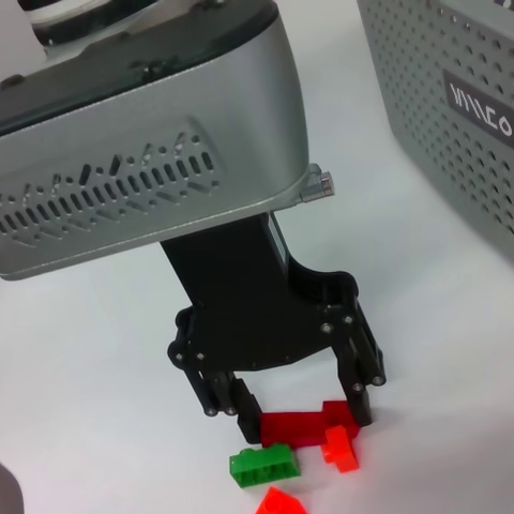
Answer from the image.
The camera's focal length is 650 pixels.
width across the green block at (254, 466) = 1.5 cm
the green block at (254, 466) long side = 3.1 cm
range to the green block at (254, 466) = 30.5 cm
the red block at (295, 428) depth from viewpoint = 31.7 cm
